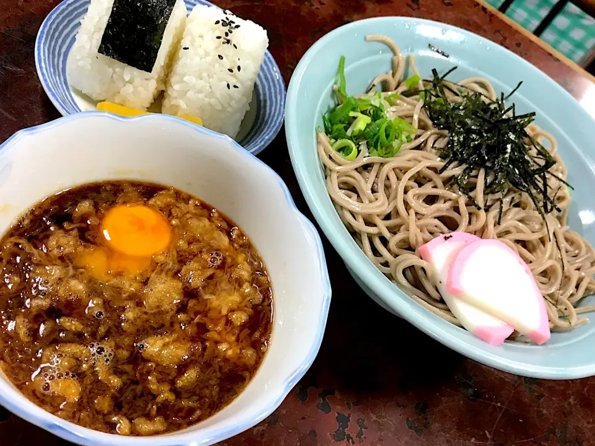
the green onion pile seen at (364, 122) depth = 13 inches.
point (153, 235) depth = 11 inches.
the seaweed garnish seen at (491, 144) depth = 14 inches.
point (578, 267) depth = 14 inches.
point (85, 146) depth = 10 inches.
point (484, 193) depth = 14 inches.
